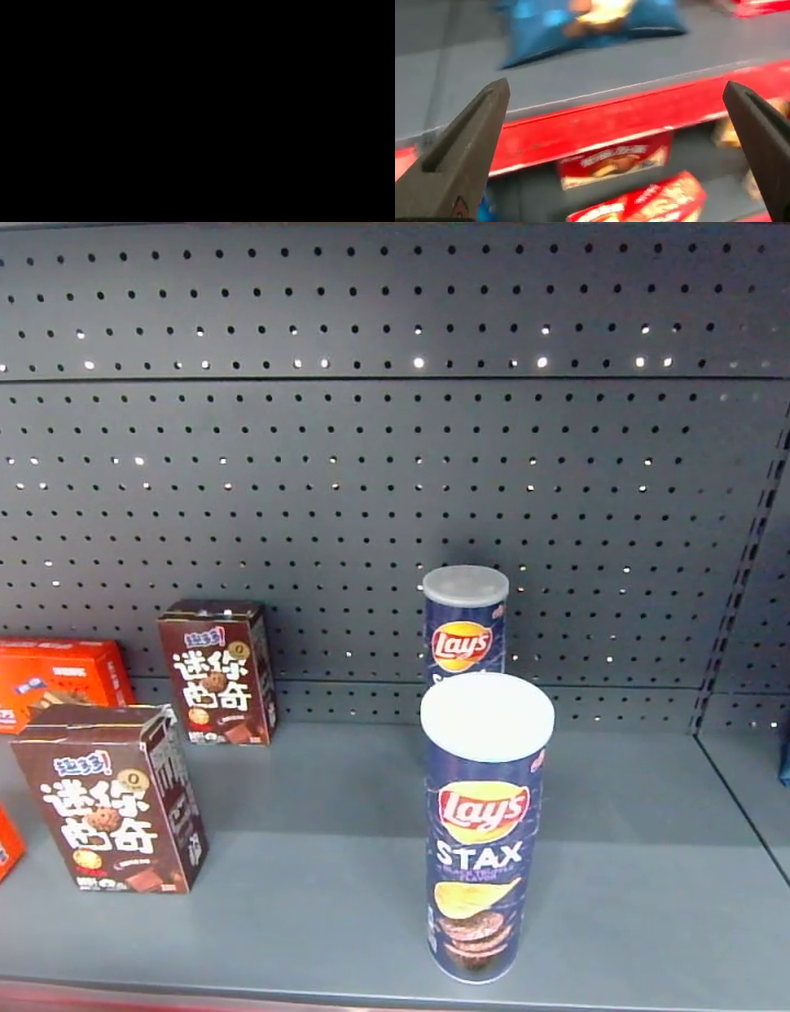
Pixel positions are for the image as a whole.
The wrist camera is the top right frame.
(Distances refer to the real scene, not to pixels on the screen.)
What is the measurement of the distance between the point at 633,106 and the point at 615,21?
9.1 centimetres

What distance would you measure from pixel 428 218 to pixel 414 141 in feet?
0.62

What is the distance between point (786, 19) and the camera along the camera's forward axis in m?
0.33

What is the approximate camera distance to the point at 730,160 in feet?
2.26

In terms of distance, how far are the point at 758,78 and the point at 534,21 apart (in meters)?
0.23

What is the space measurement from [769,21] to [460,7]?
0.42 metres

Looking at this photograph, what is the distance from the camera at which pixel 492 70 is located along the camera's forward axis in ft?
0.93

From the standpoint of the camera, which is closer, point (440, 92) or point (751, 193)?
point (440, 92)

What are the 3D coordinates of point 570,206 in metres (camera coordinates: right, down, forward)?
(-0.048, 0.209, 0.625)

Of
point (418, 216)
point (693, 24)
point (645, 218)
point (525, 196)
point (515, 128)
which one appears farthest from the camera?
point (525, 196)

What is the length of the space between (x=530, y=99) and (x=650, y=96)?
10.7cm

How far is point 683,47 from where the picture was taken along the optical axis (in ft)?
0.97

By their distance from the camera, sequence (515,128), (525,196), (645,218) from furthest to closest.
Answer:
(525,196)
(645,218)
(515,128)

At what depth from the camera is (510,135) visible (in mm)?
235

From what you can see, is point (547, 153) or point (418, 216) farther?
point (547, 153)

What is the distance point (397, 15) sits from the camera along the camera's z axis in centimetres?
38.9

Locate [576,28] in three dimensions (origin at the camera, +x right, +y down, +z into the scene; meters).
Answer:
(-0.016, -0.082, 0.274)

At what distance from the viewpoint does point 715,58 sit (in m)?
0.28

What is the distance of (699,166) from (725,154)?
0.08 meters

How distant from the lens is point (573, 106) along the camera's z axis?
24.4 cm

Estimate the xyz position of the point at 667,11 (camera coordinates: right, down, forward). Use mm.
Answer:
(79, -103, 282)

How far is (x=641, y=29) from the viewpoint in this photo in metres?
0.29

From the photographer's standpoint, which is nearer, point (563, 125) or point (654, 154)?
point (563, 125)
